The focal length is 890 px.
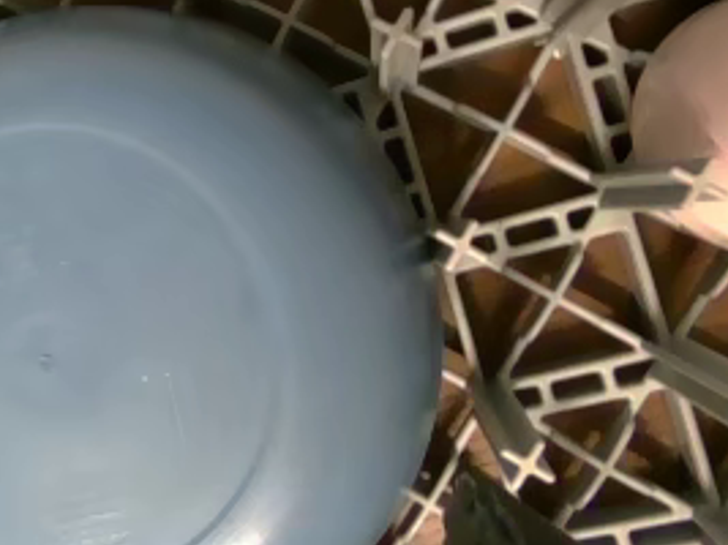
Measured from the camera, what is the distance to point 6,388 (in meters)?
0.209

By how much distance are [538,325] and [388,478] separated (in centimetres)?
7.9

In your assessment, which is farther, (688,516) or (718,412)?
(688,516)

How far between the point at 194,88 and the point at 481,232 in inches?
4.46

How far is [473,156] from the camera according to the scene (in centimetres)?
30.0

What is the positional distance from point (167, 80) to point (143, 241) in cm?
4.1

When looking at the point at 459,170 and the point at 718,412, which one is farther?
the point at 459,170

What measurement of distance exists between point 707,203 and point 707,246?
6.8cm

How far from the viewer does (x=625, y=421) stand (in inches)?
11.73

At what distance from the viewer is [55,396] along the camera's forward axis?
0.210 metres

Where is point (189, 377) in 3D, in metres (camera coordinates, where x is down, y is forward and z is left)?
(0.025, 0.211, 0.042)

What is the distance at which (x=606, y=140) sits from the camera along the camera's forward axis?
0.960ft

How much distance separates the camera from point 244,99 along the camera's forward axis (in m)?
0.218

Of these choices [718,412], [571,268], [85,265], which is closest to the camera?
[85,265]

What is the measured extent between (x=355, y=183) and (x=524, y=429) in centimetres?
7.6

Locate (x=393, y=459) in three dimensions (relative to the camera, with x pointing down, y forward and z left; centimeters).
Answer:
(4.7, 23.5, -0.6)

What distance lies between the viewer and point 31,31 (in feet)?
0.709

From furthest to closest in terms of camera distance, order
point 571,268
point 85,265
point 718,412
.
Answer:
point 571,268 → point 718,412 → point 85,265

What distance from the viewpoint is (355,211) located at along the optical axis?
0.224 meters

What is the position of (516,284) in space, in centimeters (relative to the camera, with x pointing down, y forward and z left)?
(0.4, 30.1, -4.6)

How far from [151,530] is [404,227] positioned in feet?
0.331

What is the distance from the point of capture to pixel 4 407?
21.0cm
